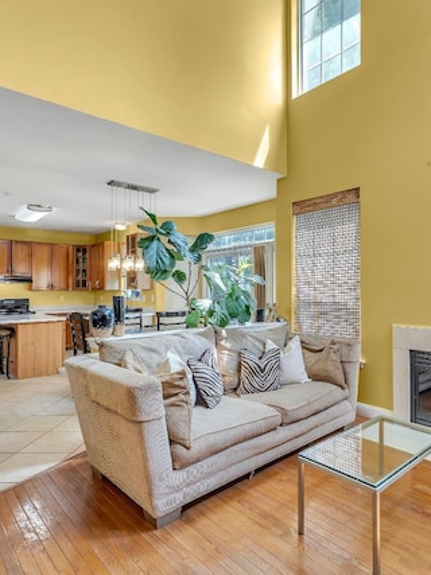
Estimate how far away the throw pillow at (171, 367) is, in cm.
257.6
